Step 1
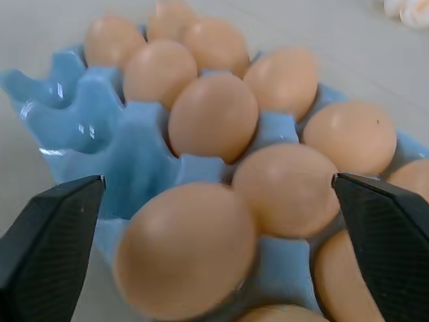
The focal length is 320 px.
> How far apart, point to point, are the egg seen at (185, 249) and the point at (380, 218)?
5 centimeters
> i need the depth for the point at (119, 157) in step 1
15 centimeters
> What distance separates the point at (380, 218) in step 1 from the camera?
8 centimeters
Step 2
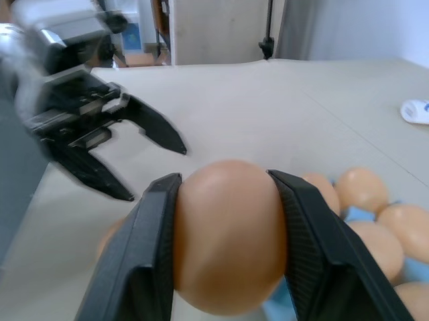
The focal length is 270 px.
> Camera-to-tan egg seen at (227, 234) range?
7 centimeters
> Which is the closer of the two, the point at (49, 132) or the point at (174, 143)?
the point at (49, 132)
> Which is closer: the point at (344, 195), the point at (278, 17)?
the point at (344, 195)
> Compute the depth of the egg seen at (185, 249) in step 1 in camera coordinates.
10 centimeters
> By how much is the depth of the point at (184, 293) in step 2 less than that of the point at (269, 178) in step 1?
5 centimeters
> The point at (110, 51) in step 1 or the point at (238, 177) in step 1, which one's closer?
the point at (238, 177) in step 1
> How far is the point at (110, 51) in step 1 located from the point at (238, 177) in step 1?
12 centimeters
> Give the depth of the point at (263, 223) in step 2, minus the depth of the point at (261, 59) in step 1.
-11 centimeters
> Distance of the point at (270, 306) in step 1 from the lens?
10 centimeters
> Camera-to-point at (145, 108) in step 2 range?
22 centimeters
